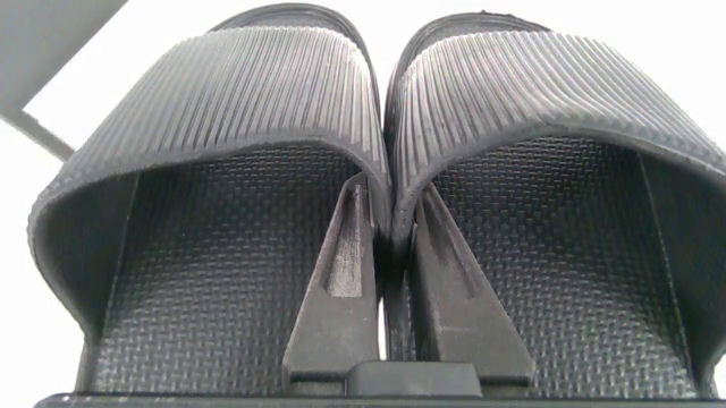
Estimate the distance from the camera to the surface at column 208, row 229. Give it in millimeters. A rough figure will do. Approximately 120 millimetres
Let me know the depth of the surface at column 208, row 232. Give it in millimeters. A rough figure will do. Approximately 119 millimetres
